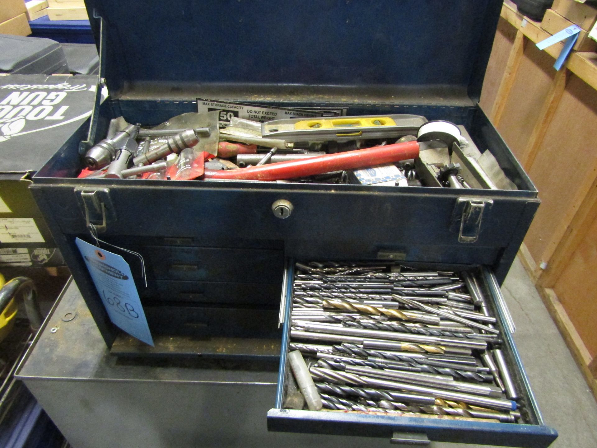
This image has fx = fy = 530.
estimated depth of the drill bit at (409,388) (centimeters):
49.1
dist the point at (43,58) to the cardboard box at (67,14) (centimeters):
42.1
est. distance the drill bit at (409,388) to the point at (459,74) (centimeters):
44.8
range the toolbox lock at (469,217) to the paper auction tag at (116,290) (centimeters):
39.7
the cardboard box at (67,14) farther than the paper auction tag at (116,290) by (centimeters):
75.2
